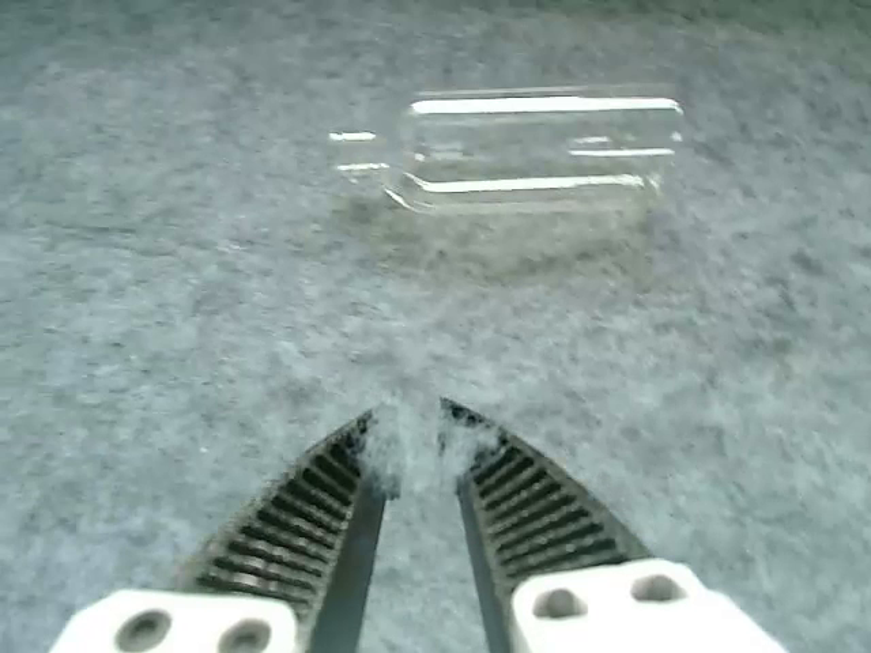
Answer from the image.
Along the viewing direction, how far away is the bottle at (579,148)? Roughly is fine. 24 cm from the camera.
What does the bottle at (579,148) measure lengthwise? Roughly is fine. About 13 cm, I think.
